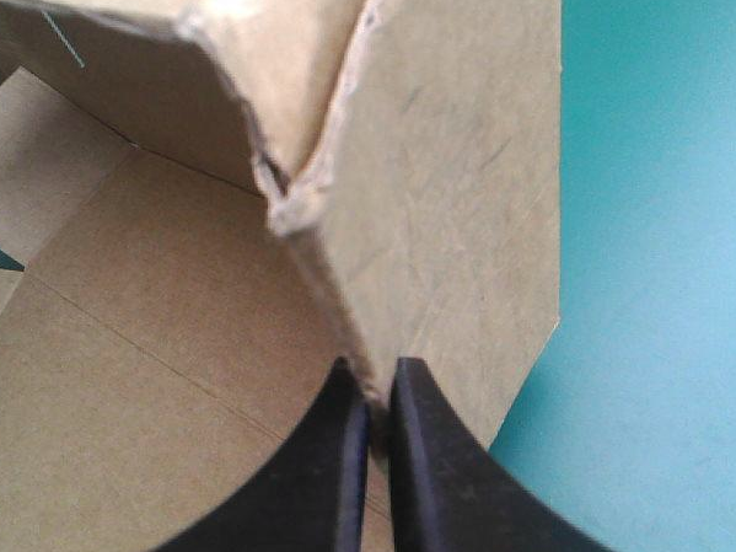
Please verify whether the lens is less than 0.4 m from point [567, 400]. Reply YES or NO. YES
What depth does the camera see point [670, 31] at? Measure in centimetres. 35.2 cm
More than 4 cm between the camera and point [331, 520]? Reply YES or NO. YES
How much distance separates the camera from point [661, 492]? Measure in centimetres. 25.3 cm
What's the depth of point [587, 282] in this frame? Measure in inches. 11.8 in
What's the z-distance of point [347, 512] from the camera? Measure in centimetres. 7.2 cm
